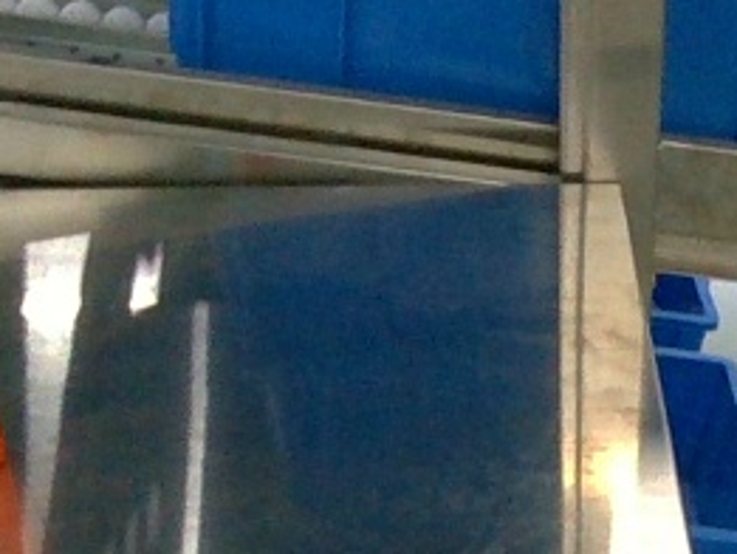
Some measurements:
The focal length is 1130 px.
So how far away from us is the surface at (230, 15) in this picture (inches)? 33.4 inches
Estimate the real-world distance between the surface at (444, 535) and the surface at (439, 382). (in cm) 11.8 centimetres
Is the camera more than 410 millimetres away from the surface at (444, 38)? Yes
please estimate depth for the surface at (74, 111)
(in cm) 83.7 centimetres
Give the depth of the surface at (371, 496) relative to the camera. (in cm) 46.3 centimetres
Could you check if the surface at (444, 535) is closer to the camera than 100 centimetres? Yes
